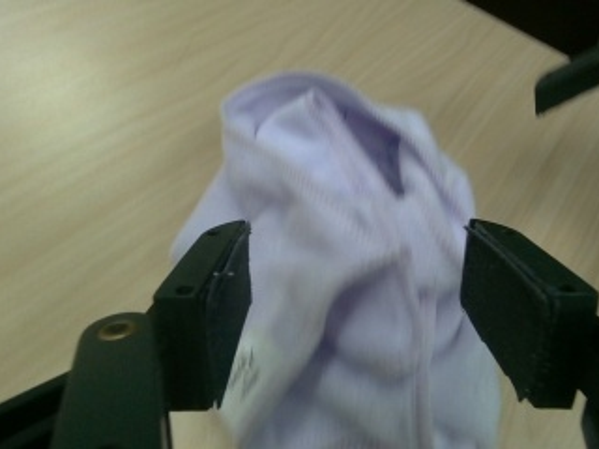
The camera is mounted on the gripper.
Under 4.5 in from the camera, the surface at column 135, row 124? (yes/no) no
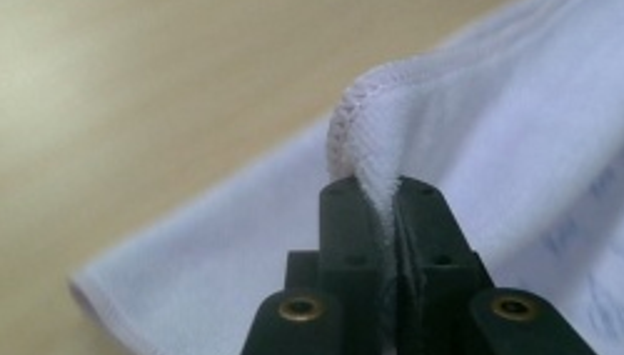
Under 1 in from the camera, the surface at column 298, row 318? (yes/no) no
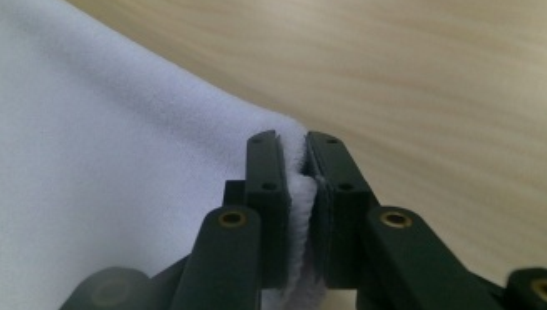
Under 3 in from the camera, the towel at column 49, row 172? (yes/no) no
